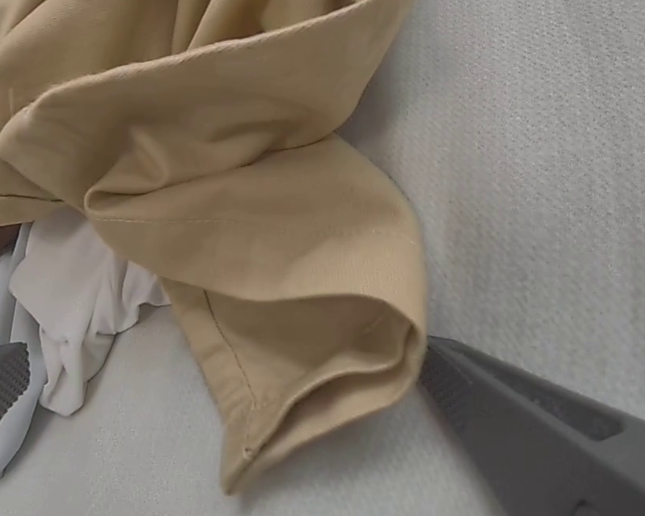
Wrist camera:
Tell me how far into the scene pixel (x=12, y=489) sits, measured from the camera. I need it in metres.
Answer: Close to 0.149 metres.
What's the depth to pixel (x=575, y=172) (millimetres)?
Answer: It's roughly 85 millimetres from the lens.
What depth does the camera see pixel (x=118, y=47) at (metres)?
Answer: Depth: 0.097 metres.
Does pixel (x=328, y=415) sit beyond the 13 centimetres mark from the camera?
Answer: No
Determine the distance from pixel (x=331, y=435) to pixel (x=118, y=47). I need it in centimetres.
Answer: Around 11.7 centimetres, point to point.
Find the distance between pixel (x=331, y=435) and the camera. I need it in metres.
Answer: Depth: 0.096 metres.
